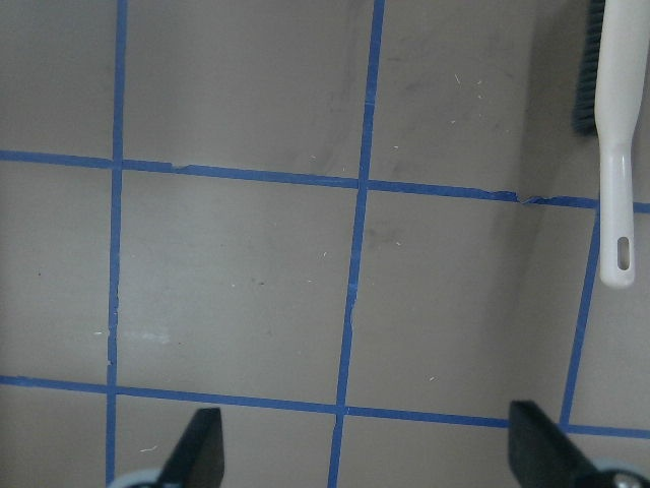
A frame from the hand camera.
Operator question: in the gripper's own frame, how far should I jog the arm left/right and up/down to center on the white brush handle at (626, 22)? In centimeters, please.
23.2 cm to the right / 21.6 cm up.
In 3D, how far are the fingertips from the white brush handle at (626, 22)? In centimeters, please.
About 40.4 cm.
